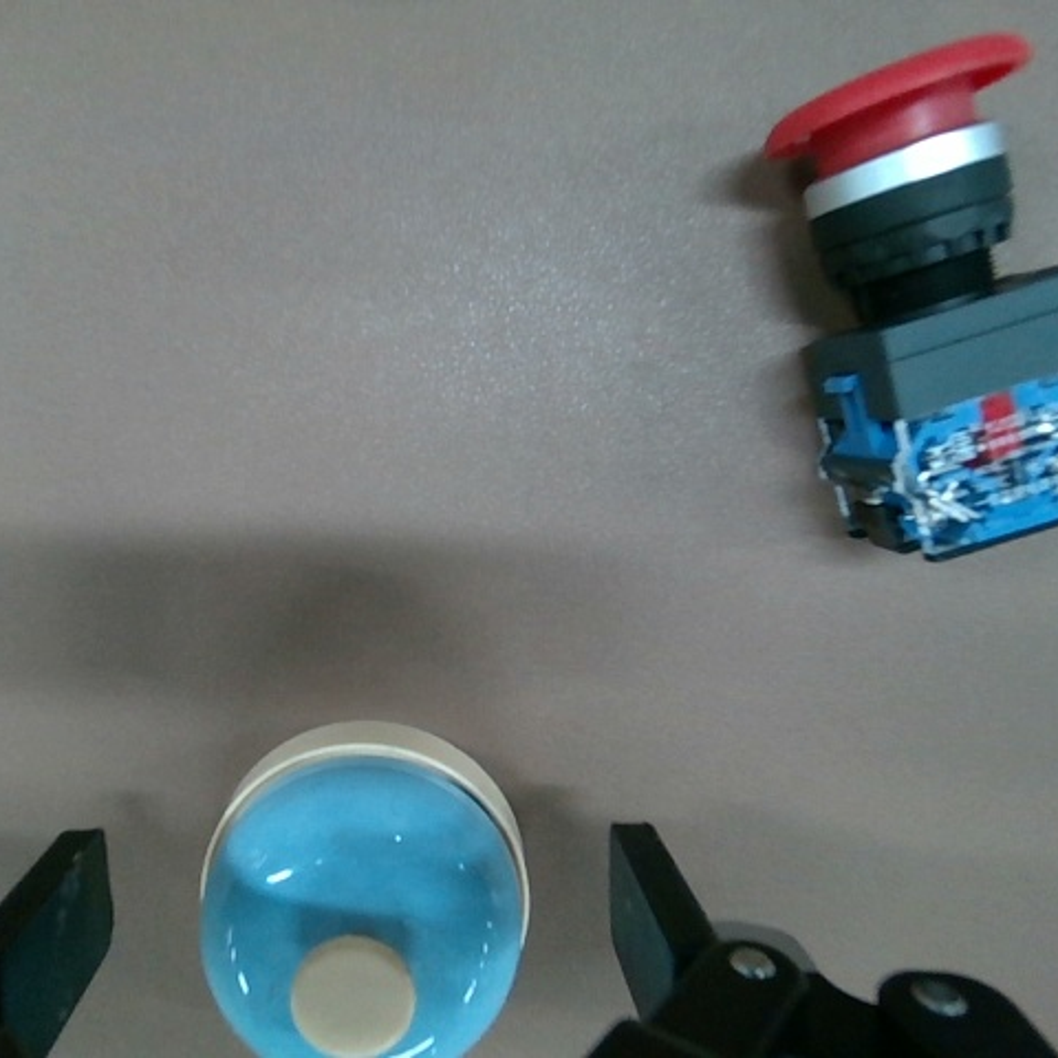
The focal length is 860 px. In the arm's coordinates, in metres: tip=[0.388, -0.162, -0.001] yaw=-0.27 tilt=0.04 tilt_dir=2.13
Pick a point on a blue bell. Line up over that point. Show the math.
Blue bell: at (364, 907)
Where the gripper would land: (358, 842)
Offset right in the picture ≈ 0.004 m
Offset up in the picture ≈ 0.002 m
Picture right, in the arm's axes = (cos(yaw), sin(yaw)) = (cos(-0.27), sin(-0.27)) = (0.964, -0.267)
Picture up, in the arm's axes = (-sin(yaw), cos(yaw)) = (0.267, 0.964)
Move = offset right · picture right + offset up · picture up = 0.004 · (0.964, -0.267) + 0.002 · (0.267, 0.964) = (0.004, 0.001) m
New position = tip + move = (0.388, -0.162) + (0.004, 0.001) = (0.392, -0.161) m
Length of the move = √(0.004² + 0.001²) = 0.004 m
Lined up already (within 0.02 m)? 0.004 < 0.02, so yes
